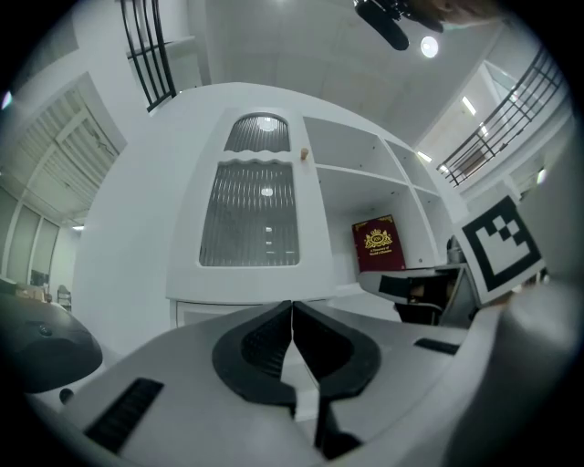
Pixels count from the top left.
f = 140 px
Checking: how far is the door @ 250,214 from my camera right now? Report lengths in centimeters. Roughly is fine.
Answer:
27 cm
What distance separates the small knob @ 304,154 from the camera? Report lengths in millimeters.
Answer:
321 mm
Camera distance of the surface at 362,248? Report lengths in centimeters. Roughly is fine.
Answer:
49 cm
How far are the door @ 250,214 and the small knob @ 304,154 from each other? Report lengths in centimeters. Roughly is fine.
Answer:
21 cm
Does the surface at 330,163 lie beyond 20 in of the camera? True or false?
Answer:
true
